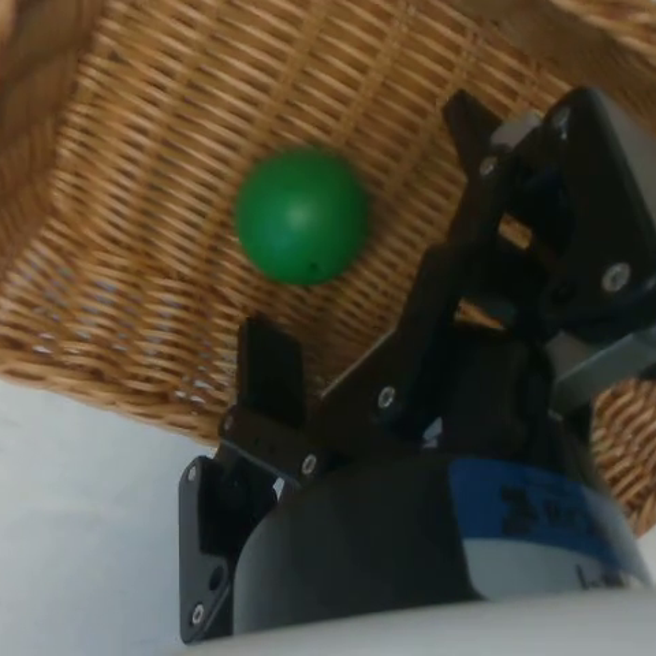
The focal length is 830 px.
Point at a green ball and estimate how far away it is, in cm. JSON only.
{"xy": [302, 201], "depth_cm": 26.3}
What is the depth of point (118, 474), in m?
0.386
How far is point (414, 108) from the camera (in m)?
0.272
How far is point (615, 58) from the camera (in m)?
0.219
